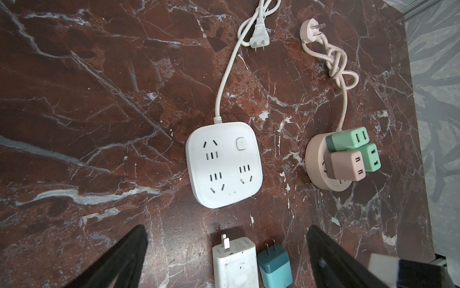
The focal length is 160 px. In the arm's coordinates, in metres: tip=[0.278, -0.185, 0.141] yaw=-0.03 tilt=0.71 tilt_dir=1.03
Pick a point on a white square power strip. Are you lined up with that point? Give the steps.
White square power strip: at (224, 165)
Going straight down, the gripper lands at: (188, 198)
Gap right in the image ≈ 0.040 m
Gap up in the image ≈ 0.041 m
Image right, in the arm's axes = (cos(yaw), sin(yaw)) = (cos(-0.03), sin(-0.03)) = (1.000, -0.030)
Image up, in the arm's axes = (-sin(yaw), cos(yaw)) = (0.030, 1.000)
Move = gap right × image right + gap up × image up = 0.040 × (1.000, -0.030) + 0.041 × (0.030, 1.000) = (0.041, 0.040) m
Target = tip + move = (0.278, -0.185) + (0.041, 0.040) = (0.319, -0.145) m
Length of the move = √(0.041² + 0.040²) = 0.057 m
Lined up (within 0.02 m)? 0.057 ≥ 0.02, so no
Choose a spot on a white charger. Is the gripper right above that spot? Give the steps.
White charger: at (233, 254)
Going straight down, the gripper lands at: (188, 198)
Gap right in the image ≈ 0.053 m
Gap up in the image ≈ -0.061 m
Image right, in the arm's axes = (cos(yaw), sin(yaw)) = (cos(-0.03), sin(-0.03)) = (1.000, -0.030)
Image up, in the arm's axes = (-sin(yaw), cos(yaw)) = (0.030, 1.000)
Move = gap right × image right + gap up × image up = 0.053 × (1.000, -0.030) + (-0.061) × (0.030, 1.000) = (0.051, -0.063) m
Target = tip + move = (0.278, -0.185) + (0.051, -0.063) = (0.329, -0.248) m
Length of the move = √(0.051² + (-0.063)²) = 0.081 m
Lined up (within 0.02 m)? 0.081 ≥ 0.02, so no
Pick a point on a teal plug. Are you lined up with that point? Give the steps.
Teal plug: at (352, 138)
Going straight down, the gripper lands at: (188, 198)
Gap right in the image ≈ 0.230 m
Gap up in the image ≈ 0.079 m
Image right, in the arm's axes = (cos(yaw), sin(yaw)) = (cos(-0.03), sin(-0.03)) = (1.000, -0.030)
Image up, in the arm's axes = (-sin(yaw), cos(yaw)) = (0.030, 1.000)
Move = gap right × image right + gap up × image up = 0.230 × (1.000, -0.030) + 0.079 × (0.030, 1.000) = (0.232, 0.072) m
Target = tip + move = (0.278, -0.185) + (0.232, 0.072) = (0.510, -0.113) m
Length of the move = √(0.232² + 0.072²) = 0.243 m
Lined up (within 0.02 m)? 0.243 ≥ 0.02, so no
